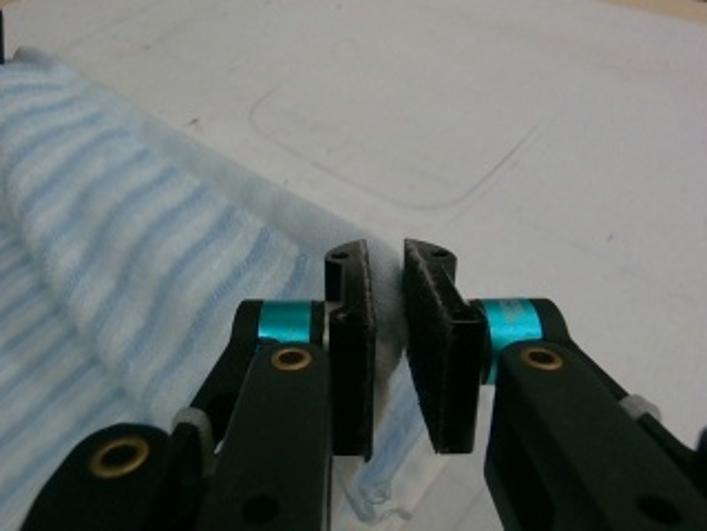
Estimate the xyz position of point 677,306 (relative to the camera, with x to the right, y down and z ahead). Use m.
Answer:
(0.118, 0.015, 0.179)

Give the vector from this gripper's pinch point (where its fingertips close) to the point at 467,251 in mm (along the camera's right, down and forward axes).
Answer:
(43, -12, 90)

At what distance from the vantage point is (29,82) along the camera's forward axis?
0.21m

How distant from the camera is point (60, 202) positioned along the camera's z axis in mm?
197

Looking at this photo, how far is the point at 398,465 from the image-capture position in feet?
0.49

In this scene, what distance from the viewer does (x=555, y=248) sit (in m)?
0.20

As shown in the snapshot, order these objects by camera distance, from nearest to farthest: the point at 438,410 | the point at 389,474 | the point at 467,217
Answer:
the point at 438,410 < the point at 389,474 < the point at 467,217

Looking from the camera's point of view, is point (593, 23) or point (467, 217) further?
point (593, 23)

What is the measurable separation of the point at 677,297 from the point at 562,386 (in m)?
0.15

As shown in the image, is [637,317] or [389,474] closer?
[389,474]

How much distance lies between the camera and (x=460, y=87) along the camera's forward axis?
0.903 feet

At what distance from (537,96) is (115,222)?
0.729 ft

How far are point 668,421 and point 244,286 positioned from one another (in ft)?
0.47

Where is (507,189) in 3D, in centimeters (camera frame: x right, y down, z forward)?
(7.0, -3.5, 22.3)

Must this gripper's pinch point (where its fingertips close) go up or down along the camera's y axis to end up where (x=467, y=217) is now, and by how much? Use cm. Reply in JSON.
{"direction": "up", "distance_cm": 2.7}

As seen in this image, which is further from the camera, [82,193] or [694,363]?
[82,193]

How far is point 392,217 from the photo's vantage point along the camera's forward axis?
0.22 m

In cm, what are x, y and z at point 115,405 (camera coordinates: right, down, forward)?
(-8.6, 5.1, 17.0)

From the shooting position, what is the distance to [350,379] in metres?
0.08

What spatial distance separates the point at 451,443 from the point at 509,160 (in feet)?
0.60

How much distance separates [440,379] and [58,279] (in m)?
0.17

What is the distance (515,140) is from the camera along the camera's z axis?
0.24m

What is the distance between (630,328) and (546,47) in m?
0.20

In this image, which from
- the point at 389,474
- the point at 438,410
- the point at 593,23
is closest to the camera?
the point at 438,410

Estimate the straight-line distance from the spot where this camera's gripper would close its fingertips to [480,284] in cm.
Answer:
9.1

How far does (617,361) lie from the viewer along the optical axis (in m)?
0.17

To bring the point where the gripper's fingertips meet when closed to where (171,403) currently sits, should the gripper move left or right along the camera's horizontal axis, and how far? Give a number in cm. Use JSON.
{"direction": "left", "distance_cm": 6.4}
